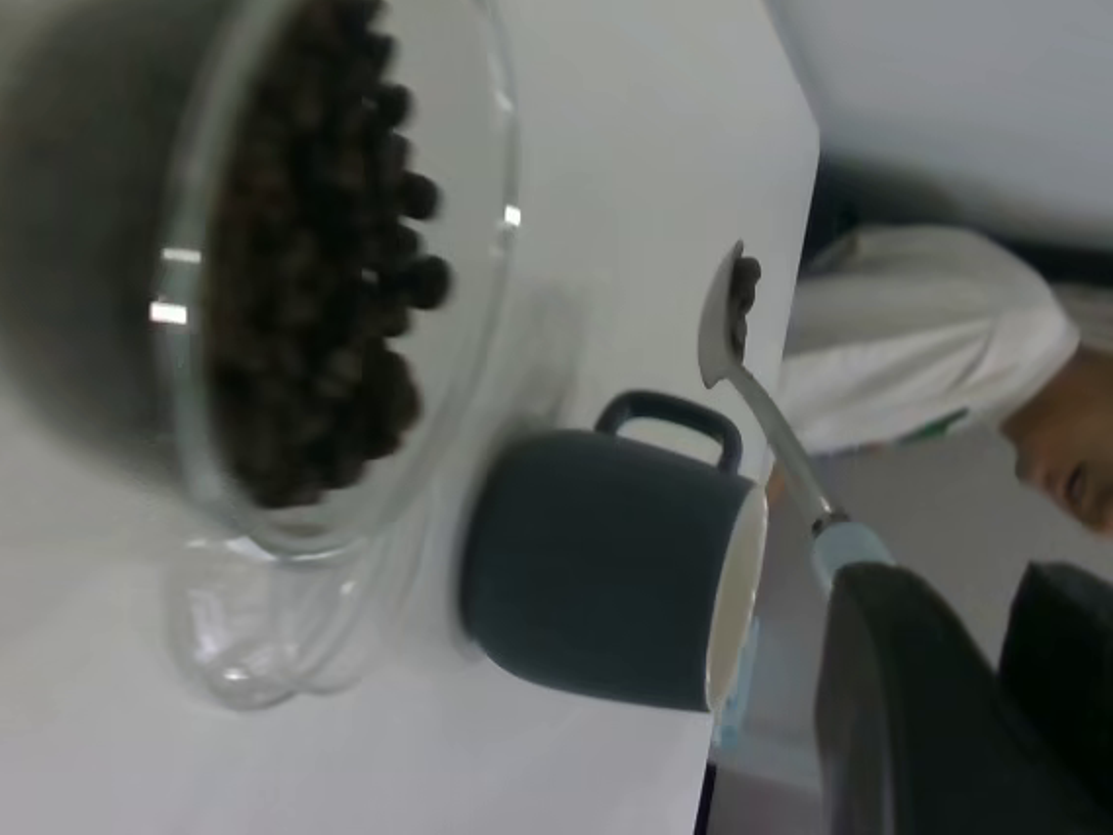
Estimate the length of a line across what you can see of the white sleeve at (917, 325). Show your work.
True size ≈ 20.7 cm
Edges: (895, 229), (941, 425)
Size in pixels = √((941 − 895)² + (425 − 229)²) = 201 px
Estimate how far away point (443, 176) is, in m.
0.356
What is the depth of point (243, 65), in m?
0.130
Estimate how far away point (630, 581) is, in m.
0.384
